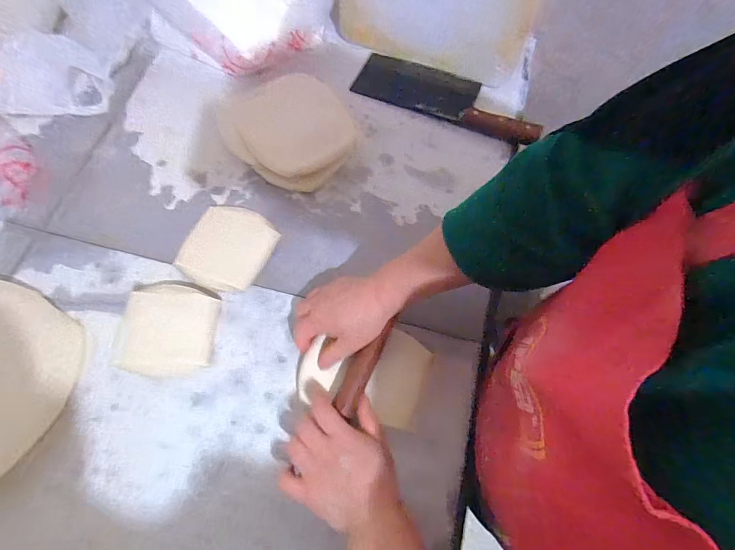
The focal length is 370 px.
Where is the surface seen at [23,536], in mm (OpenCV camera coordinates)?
(-341, 259, 370)

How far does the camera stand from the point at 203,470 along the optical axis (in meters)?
0.398

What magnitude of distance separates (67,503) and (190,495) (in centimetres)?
12.4

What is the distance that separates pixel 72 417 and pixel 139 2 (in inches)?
24.06

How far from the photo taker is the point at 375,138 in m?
0.571

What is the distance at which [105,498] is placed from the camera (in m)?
0.387

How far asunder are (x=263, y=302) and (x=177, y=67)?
0.441 metres

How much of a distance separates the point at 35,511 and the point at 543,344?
510mm

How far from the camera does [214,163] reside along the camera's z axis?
0.540 m

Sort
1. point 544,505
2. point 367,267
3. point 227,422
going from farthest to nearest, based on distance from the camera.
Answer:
1. point 367,267
2. point 227,422
3. point 544,505

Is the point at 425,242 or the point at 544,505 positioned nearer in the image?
the point at 544,505

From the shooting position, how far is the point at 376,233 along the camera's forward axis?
50.5 centimetres

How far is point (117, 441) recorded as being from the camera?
410 mm

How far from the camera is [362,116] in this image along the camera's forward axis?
0.585 m

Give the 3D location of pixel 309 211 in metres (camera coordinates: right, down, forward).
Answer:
(-0.080, -0.088, 0.516)

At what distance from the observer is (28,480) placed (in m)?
0.386

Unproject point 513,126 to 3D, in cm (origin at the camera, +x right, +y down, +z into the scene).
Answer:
(21.1, -21.6, 54.1)

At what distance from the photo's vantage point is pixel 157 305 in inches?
16.80

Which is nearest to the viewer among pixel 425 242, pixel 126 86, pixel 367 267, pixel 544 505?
pixel 544 505

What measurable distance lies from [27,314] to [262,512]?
1.175 feet

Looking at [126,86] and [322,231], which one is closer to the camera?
[322,231]

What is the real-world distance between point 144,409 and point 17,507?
138 millimetres

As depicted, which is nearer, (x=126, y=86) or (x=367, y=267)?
(x=367, y=267)
